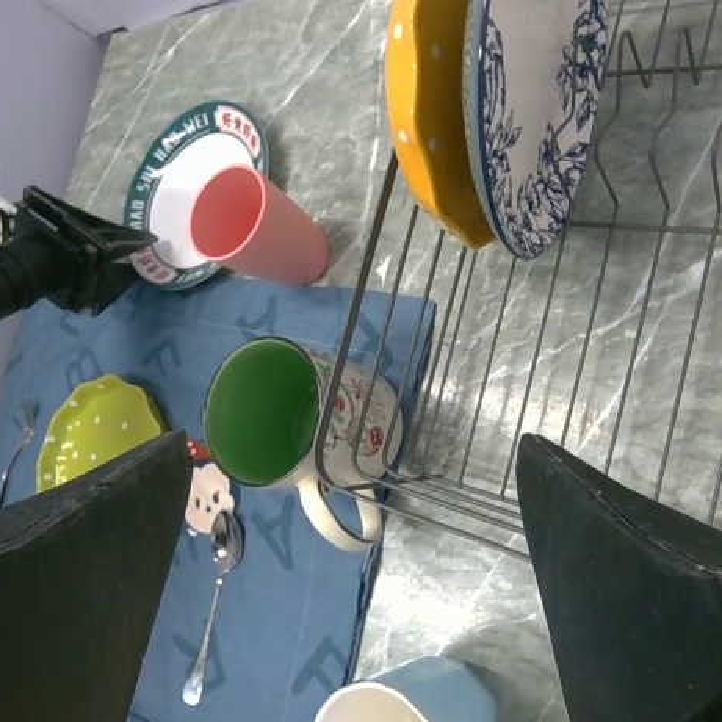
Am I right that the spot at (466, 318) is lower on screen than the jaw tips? No.
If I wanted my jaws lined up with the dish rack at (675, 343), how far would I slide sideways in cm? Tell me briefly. For the dish rack at (675, 343): 19.7 cm to the right.
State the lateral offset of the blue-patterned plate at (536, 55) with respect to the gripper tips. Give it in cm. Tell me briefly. Close to 9.8 cm to the right.
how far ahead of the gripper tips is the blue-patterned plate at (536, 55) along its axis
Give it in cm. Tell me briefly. Estimated 28.6 cm.
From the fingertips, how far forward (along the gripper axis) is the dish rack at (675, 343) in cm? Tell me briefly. 18.4 cm in the pointing direction.
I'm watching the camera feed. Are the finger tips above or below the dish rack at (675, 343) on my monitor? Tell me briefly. In the image, the finger tips are below the dish rack at (675, 343).
